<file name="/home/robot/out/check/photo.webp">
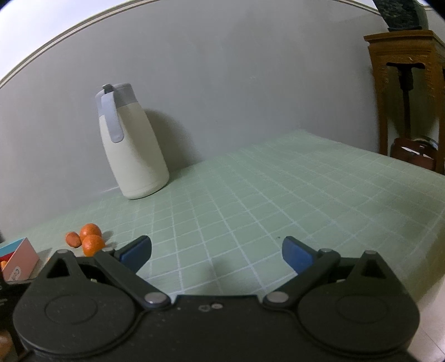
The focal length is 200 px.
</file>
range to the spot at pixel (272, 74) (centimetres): 54.0
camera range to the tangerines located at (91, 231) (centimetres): 29.7
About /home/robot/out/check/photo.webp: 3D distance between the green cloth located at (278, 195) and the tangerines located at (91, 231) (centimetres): 31.1
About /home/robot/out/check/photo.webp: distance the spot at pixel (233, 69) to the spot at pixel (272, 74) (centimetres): 12.4
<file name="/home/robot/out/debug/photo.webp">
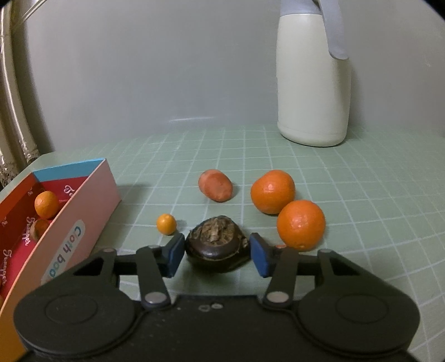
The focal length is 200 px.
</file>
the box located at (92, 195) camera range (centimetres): 18.2
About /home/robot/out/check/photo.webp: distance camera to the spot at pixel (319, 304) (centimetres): 4.9
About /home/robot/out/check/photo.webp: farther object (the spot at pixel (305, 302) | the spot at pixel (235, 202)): spot at pixel (235, 202)
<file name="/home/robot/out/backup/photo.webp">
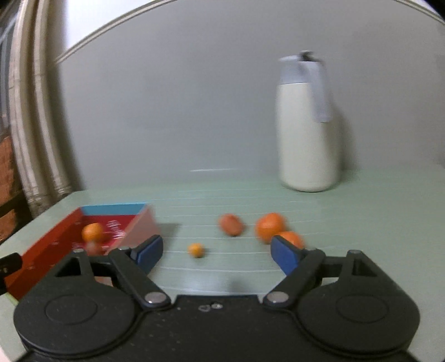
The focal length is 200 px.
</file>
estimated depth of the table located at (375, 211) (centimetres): 27.1
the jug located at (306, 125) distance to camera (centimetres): 32.9
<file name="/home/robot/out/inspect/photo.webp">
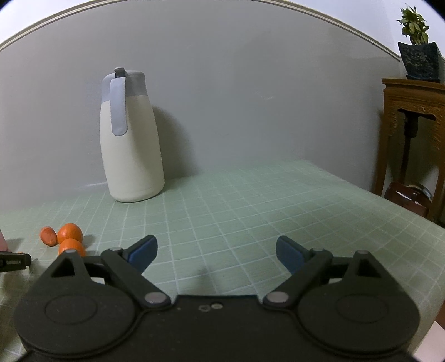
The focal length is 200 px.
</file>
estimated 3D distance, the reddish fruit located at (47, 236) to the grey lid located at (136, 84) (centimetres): 31.4
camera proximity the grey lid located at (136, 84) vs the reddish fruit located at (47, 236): reddish fruit
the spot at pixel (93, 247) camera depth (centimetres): 25.7
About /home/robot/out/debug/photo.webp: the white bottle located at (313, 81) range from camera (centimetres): 23.7
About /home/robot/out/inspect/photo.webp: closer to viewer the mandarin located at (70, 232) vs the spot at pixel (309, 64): mandarin located at (70, 232)
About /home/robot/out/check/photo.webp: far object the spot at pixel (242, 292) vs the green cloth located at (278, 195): green cloth located at (278, 195)
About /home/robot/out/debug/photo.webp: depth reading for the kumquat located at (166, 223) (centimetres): 17.8
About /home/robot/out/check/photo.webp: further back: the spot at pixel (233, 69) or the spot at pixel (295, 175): spot at pixel (233, 69)
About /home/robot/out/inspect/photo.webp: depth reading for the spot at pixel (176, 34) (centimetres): 41.5
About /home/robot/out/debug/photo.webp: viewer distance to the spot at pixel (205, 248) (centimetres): 12.6
